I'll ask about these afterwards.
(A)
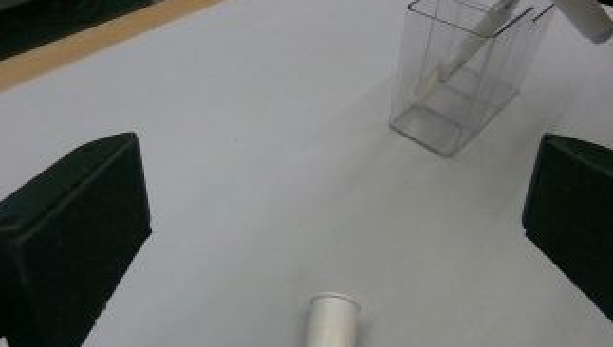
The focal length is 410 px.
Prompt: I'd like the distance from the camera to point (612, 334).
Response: ~8.8 inches

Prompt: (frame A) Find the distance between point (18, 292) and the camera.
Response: ~2.2 inches

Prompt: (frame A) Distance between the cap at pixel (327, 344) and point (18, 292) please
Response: ~6.5 inches

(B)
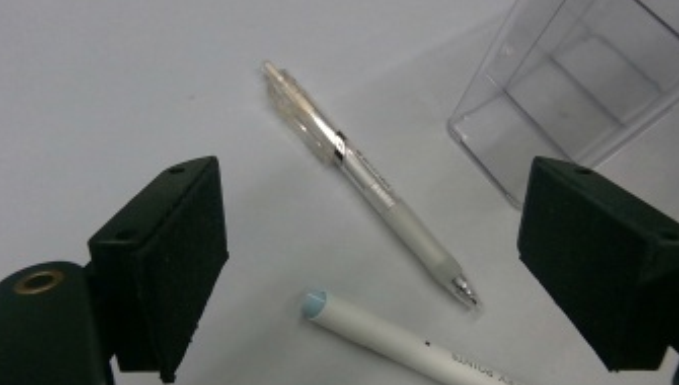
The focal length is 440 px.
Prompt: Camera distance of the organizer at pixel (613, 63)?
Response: ~5.3 inches

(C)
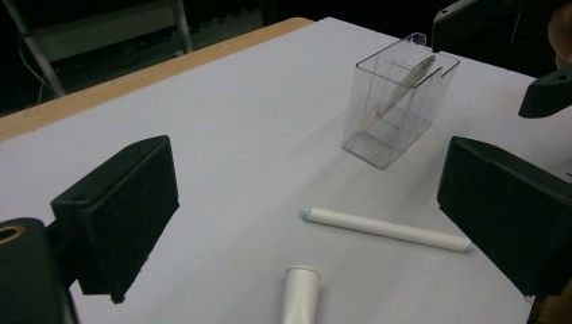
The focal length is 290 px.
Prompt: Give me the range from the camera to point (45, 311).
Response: ~1.6 inches

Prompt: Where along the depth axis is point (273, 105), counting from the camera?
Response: ~16.2 inches

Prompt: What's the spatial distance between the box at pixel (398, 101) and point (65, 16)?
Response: ~78.3 inches

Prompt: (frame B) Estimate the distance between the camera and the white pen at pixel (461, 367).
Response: ~6.5 inches

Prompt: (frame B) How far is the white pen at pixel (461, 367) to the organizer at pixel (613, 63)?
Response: ~4.6 inches

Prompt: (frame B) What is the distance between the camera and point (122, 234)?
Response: ~3.0 inches

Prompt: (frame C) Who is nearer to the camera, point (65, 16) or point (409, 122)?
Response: Point (409, 122)

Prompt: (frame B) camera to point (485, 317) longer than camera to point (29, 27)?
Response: No

